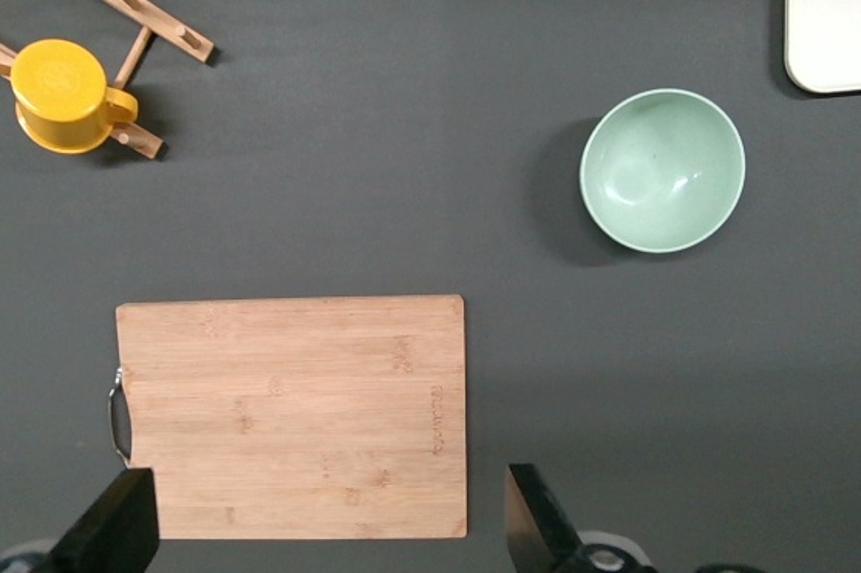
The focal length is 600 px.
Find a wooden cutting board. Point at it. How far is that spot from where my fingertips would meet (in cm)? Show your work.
Where the fingertips would meet: at (333, 504), depth ≈ 16.4 cm
Wooden cutting board: at (292, 419), depth ≈ 57.6 cm
Ahead = object depth - fingertip depth = 57.6 - 16.4 = 41.2 cm
Right of the fingertips ≈ -6.5 cm
Down from the fingertips ≈ 7.3 cm
Total distance = √(ahead² + right² + down²) = √(41.2² + (-6.5)² + 7.3²) = 42.3 cm
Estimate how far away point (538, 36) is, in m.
0.535
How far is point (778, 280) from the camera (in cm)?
55.2
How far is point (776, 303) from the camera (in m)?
0.554
